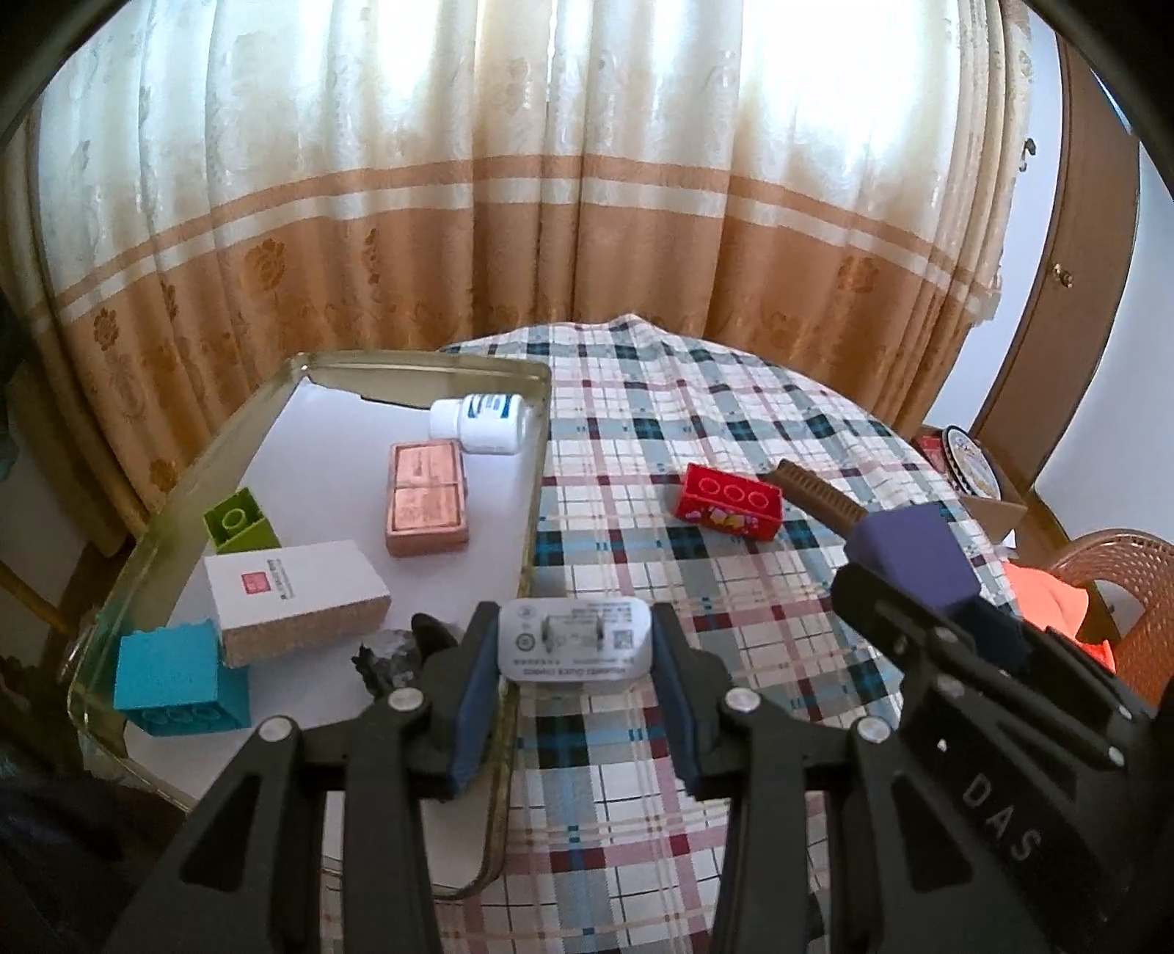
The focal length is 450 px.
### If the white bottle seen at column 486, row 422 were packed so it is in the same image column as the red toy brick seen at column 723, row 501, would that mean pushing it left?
no

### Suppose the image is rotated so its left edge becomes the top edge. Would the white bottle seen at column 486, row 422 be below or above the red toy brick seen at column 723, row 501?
above

